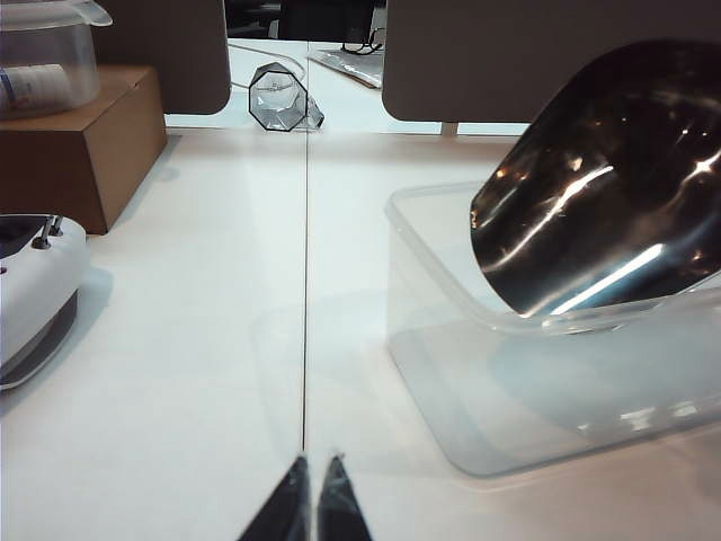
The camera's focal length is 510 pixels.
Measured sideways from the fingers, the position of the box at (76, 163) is 0.230 meters left.
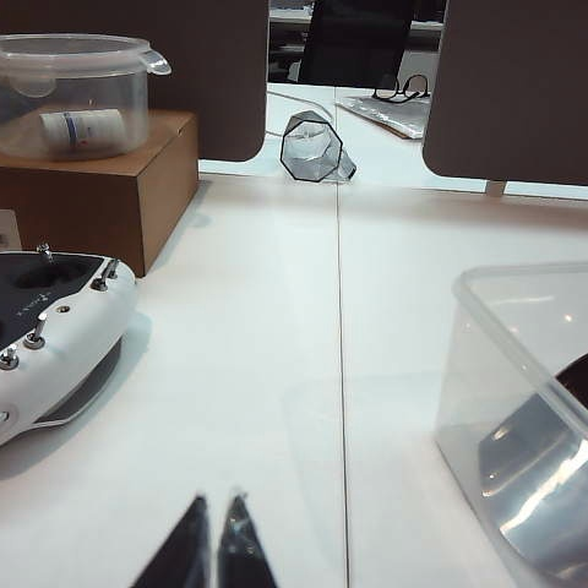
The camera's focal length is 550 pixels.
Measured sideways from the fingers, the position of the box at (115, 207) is 0.125 meters left.
